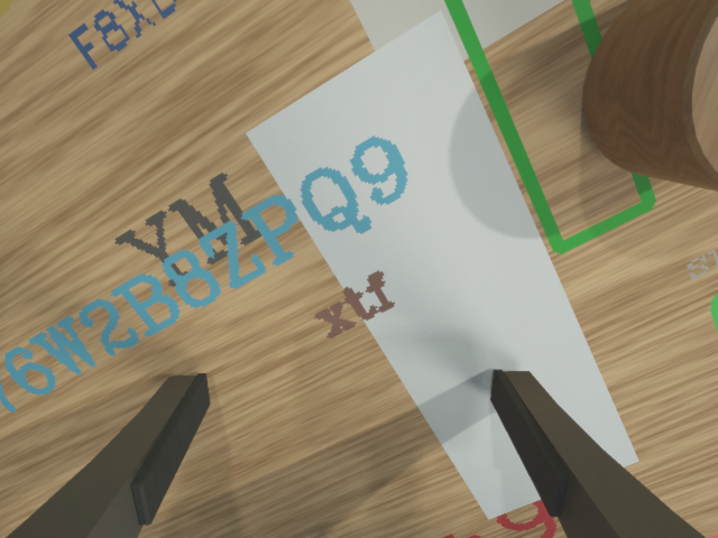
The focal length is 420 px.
In this image, is the point at [696, 262] over 20 cm away from the camera? Return a boolean. false
In this image, is the point at [16, 463] over 7 cm away from the camera? Return a boolean. true
In this image, is the point at [412, 137] over 14 cm away from the camera? Return a boolean. false
In this image, is the point at [379, 510] over 6.8 cm away from the camera? Return a boolean. true
In this image, is the point at [447, 417] over 20 cm away from the camera? Return a boolean. false
In this image, is the point at [6, 349] over 20 cm away from the camera? Return a boolean. false
